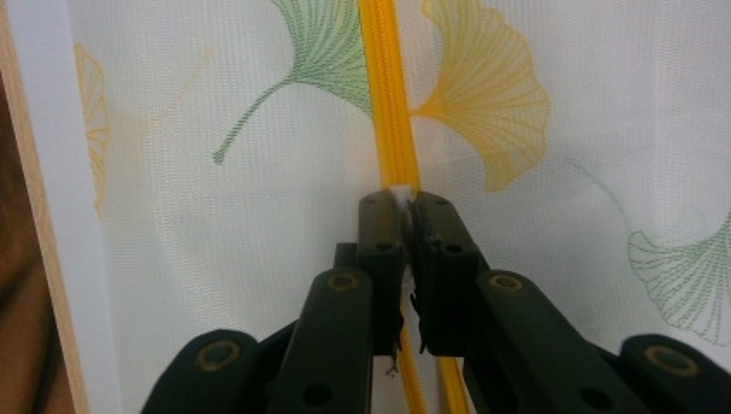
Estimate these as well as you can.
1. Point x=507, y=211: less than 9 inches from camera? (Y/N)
Y.
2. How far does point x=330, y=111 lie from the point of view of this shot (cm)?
I'd estimate 11.5 centimetres.
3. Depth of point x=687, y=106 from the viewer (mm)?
About 115 millimetres.
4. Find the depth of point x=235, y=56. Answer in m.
Around 0.109 metres.
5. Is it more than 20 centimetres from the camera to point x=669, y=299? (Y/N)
N.
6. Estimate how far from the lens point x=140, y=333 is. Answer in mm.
It's 125 millimetres away.
